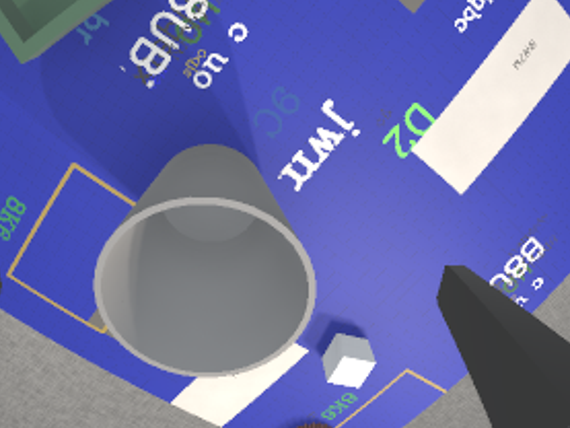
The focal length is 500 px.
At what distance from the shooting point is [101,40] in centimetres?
24.1

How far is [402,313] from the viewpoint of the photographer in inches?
13.58

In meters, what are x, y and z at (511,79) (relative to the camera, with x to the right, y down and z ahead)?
(0.140, -0.079, 0.276)

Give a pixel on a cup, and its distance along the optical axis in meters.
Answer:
[206, 270], 0.276 meters

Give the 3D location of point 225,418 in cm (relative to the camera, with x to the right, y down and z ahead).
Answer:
(-4.5, 16.5, 37.7)

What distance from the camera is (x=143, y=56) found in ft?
0.81

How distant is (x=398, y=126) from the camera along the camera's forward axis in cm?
28.2

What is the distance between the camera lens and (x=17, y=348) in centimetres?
149.3

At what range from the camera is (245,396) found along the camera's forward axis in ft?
1.20

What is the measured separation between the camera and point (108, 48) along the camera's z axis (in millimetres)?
243

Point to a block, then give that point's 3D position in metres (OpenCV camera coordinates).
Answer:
[348, 361], at (0.044, 0.099, 0.325)

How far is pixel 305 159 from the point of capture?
0.935 ft
